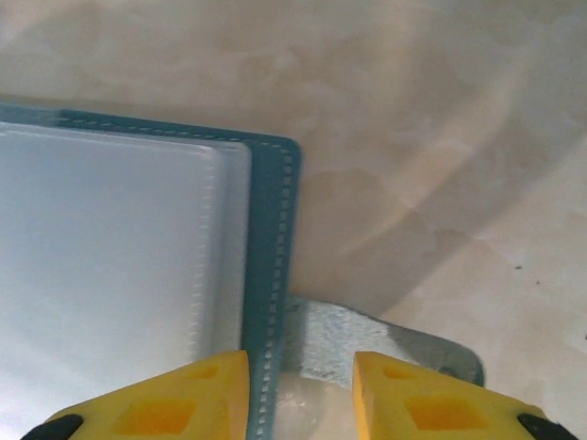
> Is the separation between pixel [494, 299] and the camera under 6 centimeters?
no
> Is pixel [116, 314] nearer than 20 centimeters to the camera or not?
yes
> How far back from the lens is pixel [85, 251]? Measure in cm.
9.8 centimeters
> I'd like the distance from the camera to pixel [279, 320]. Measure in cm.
11.0 centimeters
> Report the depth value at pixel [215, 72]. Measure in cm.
10.5 centimeters
